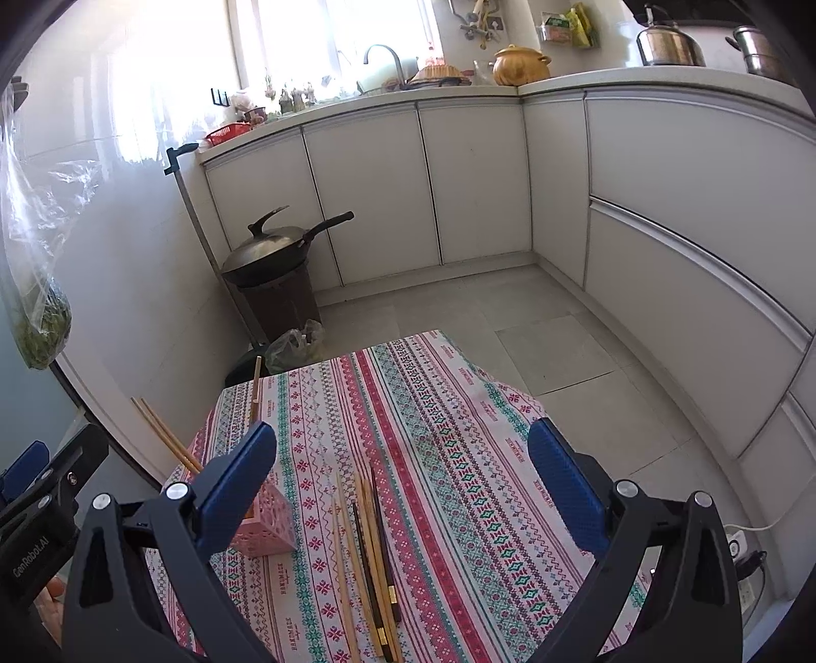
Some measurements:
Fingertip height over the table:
23.9 cm
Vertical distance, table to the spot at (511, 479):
0.0 cm
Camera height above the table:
34.4 cm
